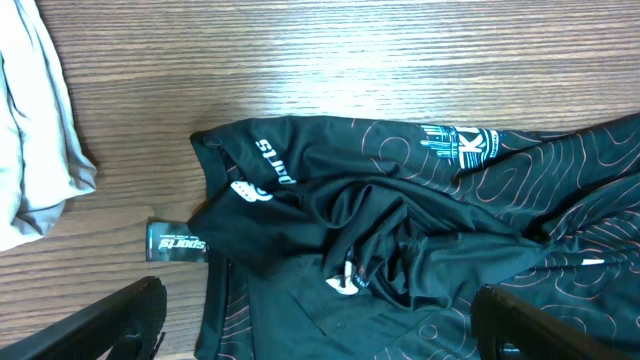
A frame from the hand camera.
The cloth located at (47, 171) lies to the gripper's left.
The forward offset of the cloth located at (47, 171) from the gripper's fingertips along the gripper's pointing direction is 10.2 cm.
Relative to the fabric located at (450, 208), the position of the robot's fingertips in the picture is lower.
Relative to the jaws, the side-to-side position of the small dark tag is 10.8 cm to the left.
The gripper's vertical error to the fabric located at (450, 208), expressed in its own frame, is 5.1 cm down.
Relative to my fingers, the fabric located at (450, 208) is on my right.
